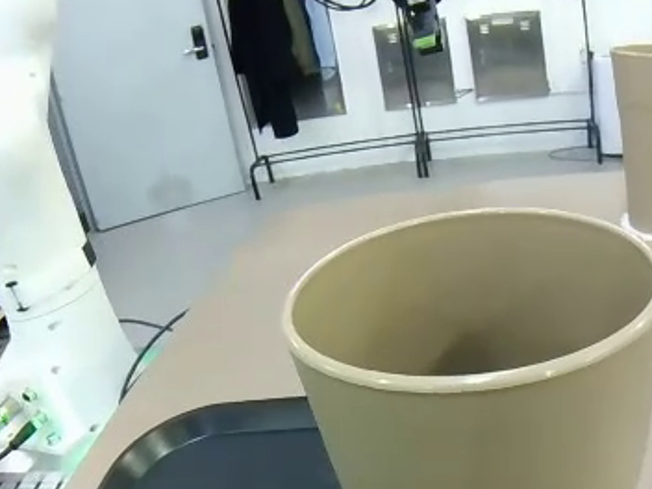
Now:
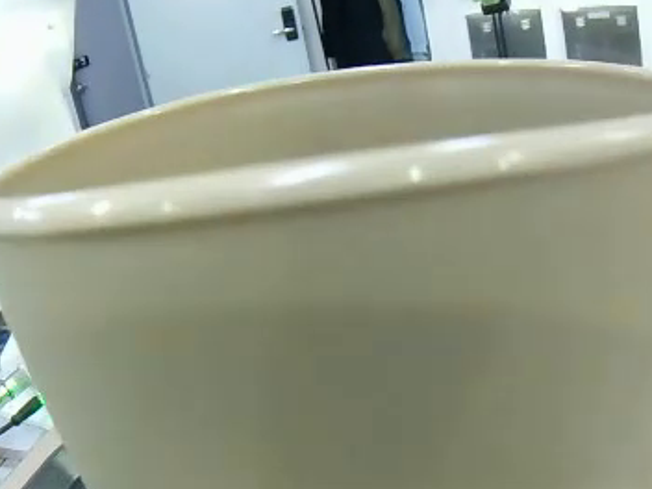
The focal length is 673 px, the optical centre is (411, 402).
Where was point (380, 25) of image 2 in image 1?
[289, 41]
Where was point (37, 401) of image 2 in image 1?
[32, 426]
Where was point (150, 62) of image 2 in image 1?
[64, 85]
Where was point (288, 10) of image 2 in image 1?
[198, 29]
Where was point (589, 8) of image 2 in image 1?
[494, 15]
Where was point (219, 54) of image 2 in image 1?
[131, 75]
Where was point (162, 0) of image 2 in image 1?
[74, 24]
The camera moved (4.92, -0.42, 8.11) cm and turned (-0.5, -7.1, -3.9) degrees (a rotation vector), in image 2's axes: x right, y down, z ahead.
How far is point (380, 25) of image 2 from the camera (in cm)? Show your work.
Match in image 1: (289, 41)
Lens distortion: too large to triangulate
Depth ~ 319.9 cm
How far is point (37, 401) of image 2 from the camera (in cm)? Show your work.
Match in image 1: (32, 426)
Lens distortion: too large to triangulate
Depth ~ 58.1 cm
